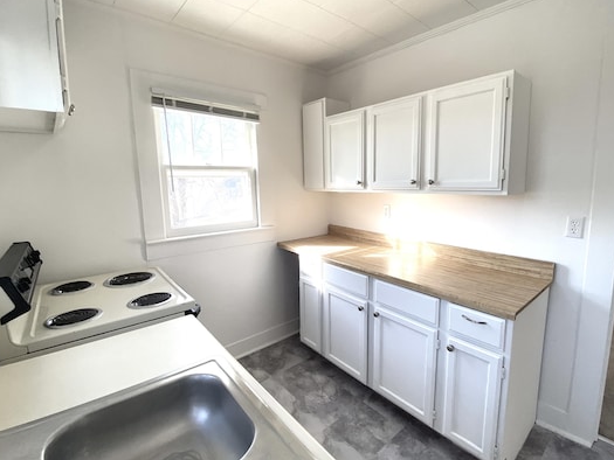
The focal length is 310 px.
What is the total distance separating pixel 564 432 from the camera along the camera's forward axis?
1745 millimetres

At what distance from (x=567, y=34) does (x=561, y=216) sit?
3.19ft

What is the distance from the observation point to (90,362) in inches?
45.3

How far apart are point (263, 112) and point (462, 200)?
168 cm

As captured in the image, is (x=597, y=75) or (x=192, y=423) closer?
(x=192, y=423)

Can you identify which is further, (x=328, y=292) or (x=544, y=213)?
(x=328, y=292)

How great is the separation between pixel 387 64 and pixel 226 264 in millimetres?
2040

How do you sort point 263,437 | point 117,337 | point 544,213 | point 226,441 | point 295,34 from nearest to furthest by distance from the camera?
point 263,437, point 226,441, point 117,337, point 544,213, point 295,34

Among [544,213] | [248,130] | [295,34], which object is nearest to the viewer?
[544,213]

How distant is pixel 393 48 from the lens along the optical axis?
2.32 metres

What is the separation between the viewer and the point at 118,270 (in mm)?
2119

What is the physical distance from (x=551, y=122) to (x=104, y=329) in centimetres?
243

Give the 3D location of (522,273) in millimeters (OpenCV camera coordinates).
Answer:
(1294, 260, 1806)

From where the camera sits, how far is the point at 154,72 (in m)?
2.08

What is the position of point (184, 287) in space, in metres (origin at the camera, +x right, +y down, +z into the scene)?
(-0.89, 0.42, 2.39)

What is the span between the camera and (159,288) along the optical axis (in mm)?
1791

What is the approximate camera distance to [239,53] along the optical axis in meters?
2.39

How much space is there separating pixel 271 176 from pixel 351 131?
2.56 feet

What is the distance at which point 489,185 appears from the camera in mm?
1636

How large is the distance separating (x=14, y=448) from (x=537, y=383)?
2.28 metres

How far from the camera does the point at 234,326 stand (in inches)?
105

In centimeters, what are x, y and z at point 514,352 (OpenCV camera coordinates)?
(95, 56, 140)

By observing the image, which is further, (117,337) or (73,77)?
(73,77)
